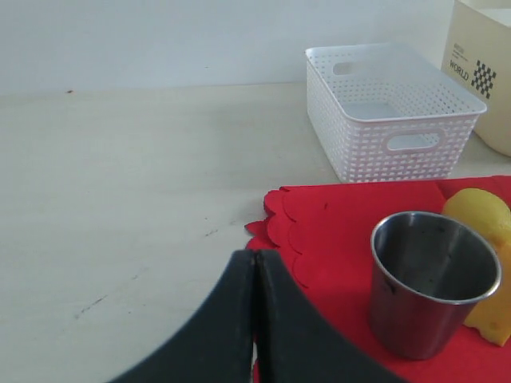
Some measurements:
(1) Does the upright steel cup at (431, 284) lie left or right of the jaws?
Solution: Right.
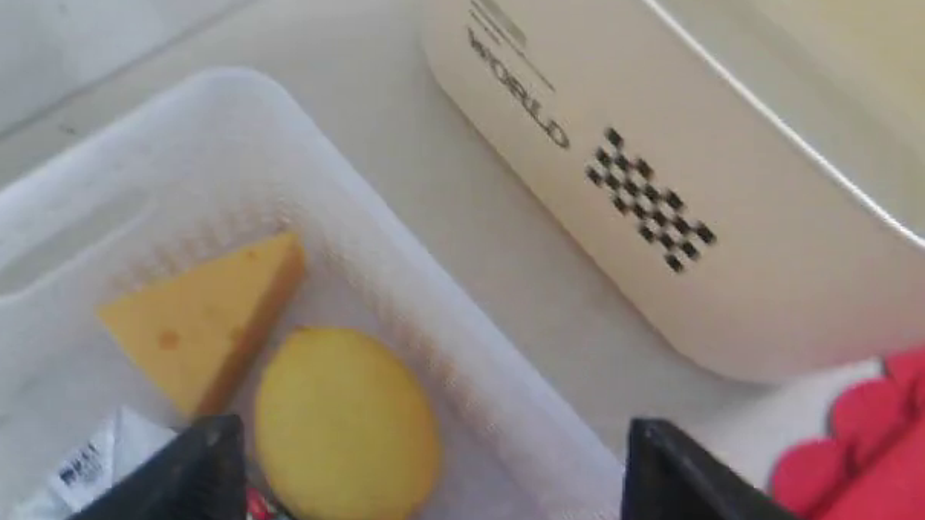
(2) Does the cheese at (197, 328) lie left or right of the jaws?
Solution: Left.
